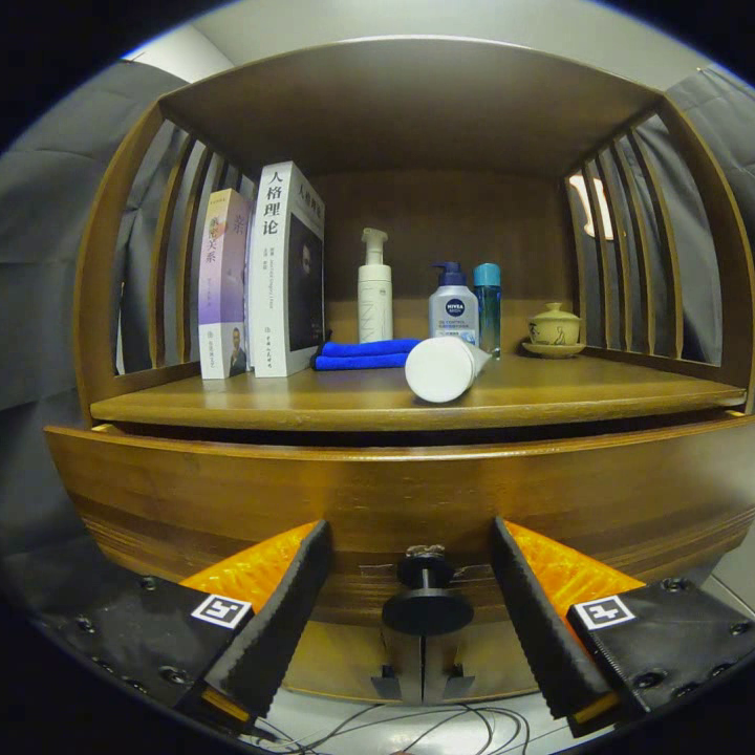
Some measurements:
If only the left half of the picture were kept, would the saucer at pixel [543, 349] be cropped out? -> Yes.
If the white pump bottle at pixel [375, 274] and the white tube at pixel [446, 363] were towed in a line straight toward the camera, would the white pump bottle at pixel [375, 274] be in front? -> No.
